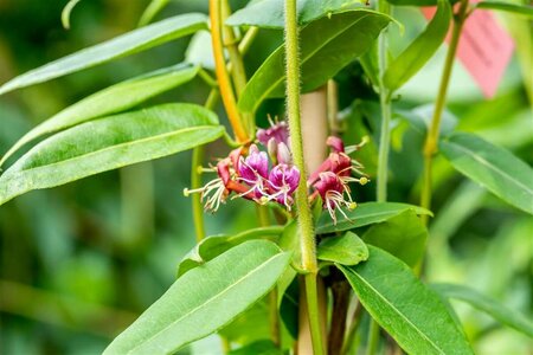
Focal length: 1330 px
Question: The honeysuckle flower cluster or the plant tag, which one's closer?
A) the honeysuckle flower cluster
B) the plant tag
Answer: A

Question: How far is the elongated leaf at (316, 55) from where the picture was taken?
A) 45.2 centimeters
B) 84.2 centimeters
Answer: A

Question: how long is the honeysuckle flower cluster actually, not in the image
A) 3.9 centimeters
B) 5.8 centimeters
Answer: B

